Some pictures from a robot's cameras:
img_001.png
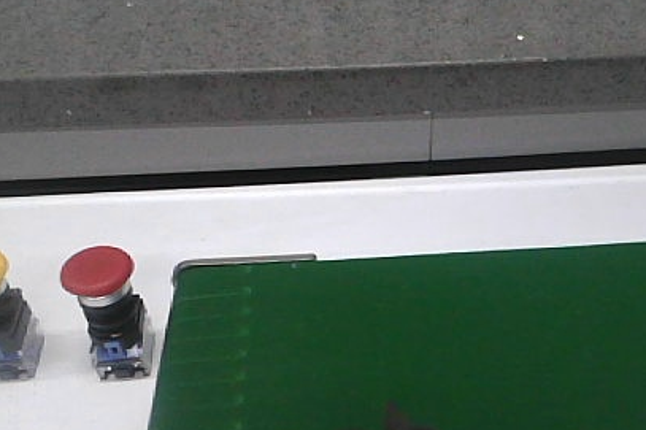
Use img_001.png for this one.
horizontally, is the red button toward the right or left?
left
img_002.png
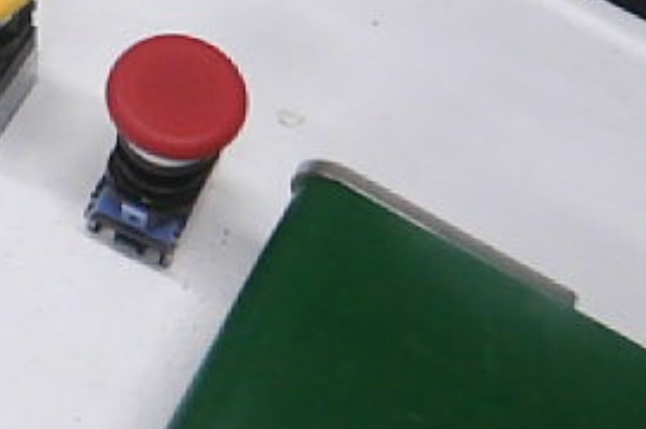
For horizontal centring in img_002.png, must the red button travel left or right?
right
